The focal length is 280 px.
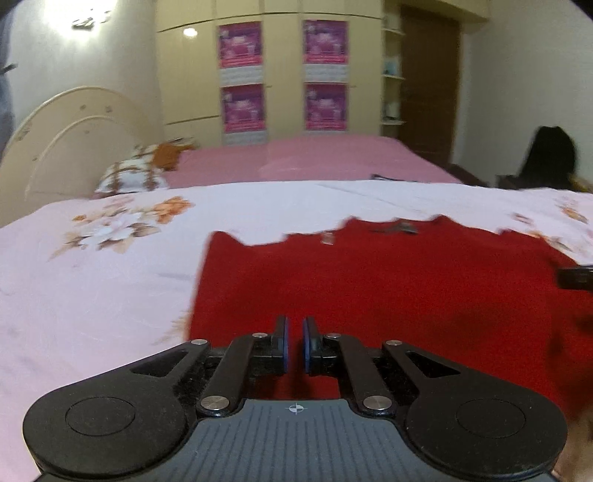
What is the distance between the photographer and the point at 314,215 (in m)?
0.36

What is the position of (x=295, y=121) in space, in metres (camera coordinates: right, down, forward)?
(-0.003, -1.214, 2.272)

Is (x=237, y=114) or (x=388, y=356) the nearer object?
(x=388, y=356)

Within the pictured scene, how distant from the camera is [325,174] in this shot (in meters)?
1.14

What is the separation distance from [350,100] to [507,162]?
5.655 feet

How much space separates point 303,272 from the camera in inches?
8.85

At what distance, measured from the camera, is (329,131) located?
2.34m

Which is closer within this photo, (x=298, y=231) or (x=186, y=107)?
(x=298, y=231)

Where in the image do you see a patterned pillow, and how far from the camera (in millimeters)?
(129, 177), 1112 millimeters

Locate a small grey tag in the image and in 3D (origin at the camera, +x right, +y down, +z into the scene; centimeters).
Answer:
[398,228], at (12.3, -3.3, 31.5)

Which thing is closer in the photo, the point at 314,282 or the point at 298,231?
the point at 314,282

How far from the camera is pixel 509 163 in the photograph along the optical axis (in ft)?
6.65

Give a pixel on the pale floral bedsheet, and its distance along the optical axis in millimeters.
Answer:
[92,282], 253 millimeters

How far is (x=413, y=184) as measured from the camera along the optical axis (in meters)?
0.45

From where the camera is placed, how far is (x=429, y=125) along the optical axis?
268.7 cm

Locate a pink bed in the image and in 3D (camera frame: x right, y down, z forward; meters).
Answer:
(315, 159), at (0.102, -0.491, 1.336)

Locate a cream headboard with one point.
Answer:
[70, 141]

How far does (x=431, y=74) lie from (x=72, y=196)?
11.177 feet

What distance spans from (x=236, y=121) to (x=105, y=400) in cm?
256.0

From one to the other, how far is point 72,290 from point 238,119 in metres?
2.37

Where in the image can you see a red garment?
(370,282)

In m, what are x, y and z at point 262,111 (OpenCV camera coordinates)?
(-0.292, -1.285, 2.200)

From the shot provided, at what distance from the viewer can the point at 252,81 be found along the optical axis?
2.03 metres
